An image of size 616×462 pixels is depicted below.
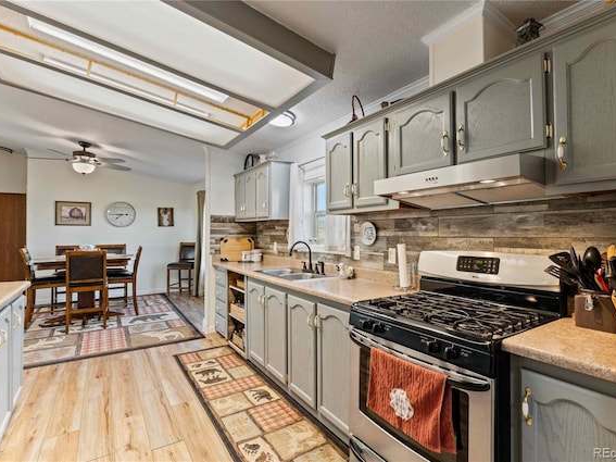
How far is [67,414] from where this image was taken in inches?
88.8

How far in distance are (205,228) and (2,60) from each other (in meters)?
2.43

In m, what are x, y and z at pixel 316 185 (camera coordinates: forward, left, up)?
(3.53, -0.10, 0.50)

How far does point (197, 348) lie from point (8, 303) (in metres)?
1.83

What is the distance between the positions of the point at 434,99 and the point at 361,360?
1406 mm

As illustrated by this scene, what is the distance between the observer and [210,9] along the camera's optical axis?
60.0 inches

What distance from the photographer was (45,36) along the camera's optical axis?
2.20 metres

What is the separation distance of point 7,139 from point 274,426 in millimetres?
5993

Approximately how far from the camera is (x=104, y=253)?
4301 millimetres

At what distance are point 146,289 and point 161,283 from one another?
11.7 inches

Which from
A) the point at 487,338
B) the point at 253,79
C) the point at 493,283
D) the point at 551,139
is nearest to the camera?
the point at 487,338

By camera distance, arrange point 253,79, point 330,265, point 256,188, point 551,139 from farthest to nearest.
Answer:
point 256,188 > point 330,265 > point 253,79 > point 551,139

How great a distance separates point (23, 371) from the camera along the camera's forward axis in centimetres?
280

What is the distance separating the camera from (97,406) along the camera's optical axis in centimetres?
236

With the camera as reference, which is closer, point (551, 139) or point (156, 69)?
point (551, 139)

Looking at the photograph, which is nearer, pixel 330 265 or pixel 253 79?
pixel 253 79

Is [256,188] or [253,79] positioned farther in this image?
[256,188]

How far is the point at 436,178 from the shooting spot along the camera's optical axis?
149 cm

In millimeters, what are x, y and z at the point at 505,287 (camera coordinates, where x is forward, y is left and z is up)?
(1550, -964, -275)

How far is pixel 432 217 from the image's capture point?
2.10 meters

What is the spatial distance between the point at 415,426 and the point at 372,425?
0.32 metres

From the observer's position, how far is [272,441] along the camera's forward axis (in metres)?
1.93

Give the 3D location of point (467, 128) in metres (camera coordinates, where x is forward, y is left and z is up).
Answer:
(1.55, -0.78, 0.50)
